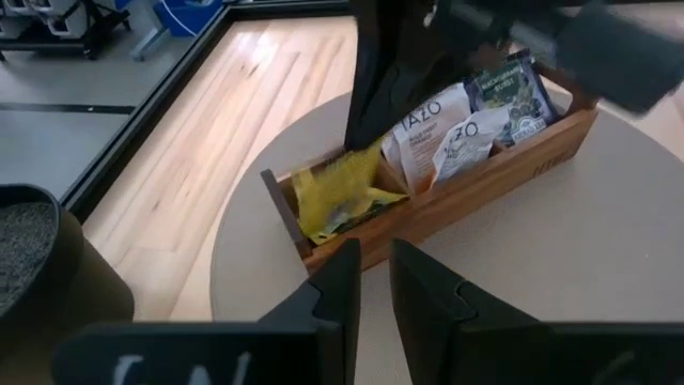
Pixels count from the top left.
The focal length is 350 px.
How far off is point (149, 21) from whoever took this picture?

Approx. 2624 millimetres

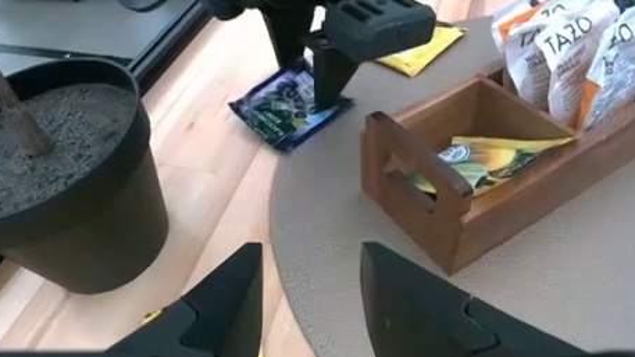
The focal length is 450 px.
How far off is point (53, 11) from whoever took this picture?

Approx. 2505 millimetres

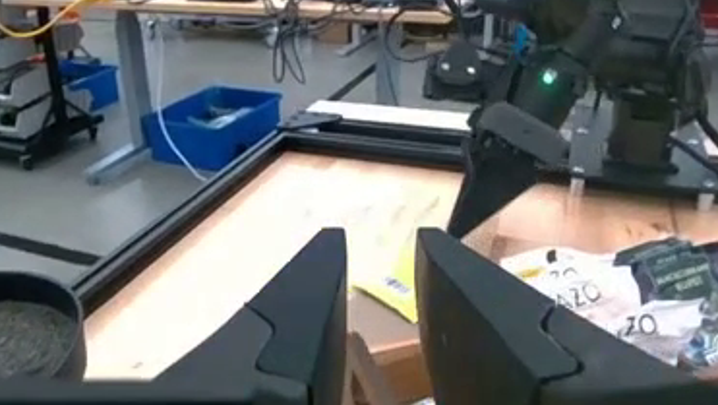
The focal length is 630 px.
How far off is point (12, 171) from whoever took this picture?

Approx. 2766 millimetres

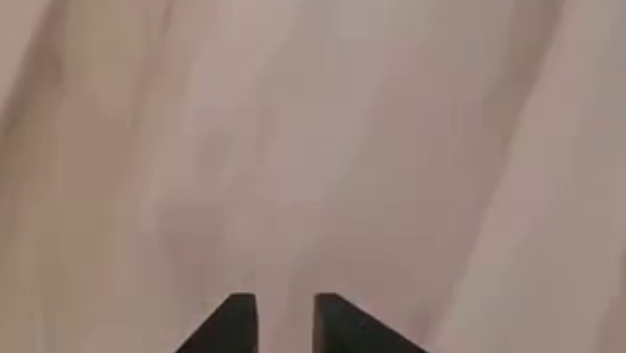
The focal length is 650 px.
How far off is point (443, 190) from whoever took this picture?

Approx. 200 millimetres

